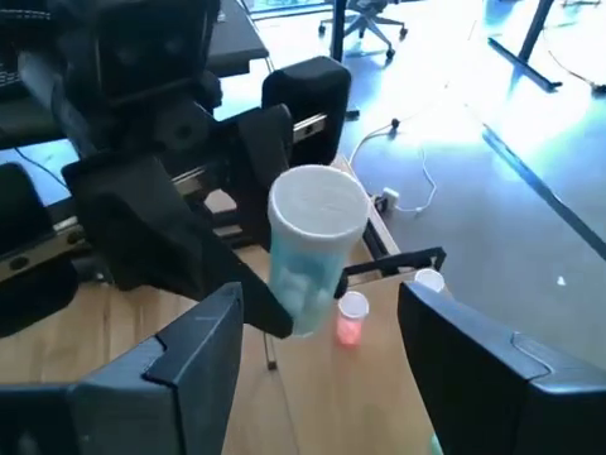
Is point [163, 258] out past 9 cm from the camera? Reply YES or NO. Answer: YES
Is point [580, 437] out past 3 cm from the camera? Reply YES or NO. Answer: YES
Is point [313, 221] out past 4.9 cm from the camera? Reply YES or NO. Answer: YES
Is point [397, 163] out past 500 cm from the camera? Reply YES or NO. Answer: NO
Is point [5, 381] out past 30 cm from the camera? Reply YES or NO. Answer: YES
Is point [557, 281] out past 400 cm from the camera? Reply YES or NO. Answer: NO
